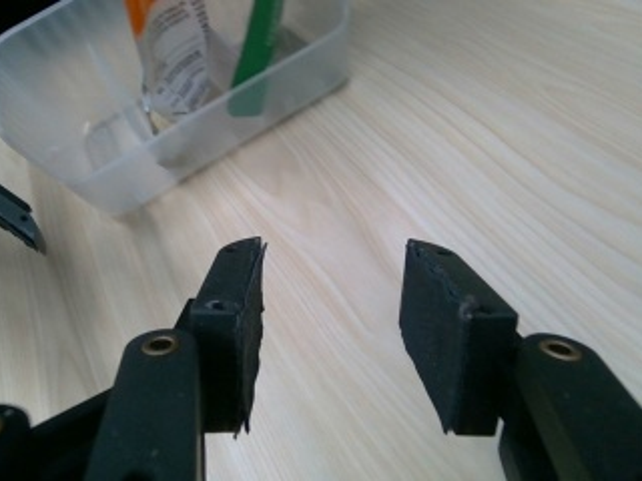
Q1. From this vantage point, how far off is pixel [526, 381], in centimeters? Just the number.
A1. 6.5

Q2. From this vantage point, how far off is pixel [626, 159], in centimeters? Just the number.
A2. 25.3

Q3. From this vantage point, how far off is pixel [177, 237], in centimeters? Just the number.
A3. 28.9

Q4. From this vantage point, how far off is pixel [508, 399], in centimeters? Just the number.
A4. 7.3

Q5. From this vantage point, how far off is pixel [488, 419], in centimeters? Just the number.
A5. 7.8

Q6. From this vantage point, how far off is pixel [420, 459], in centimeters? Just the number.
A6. 19.4

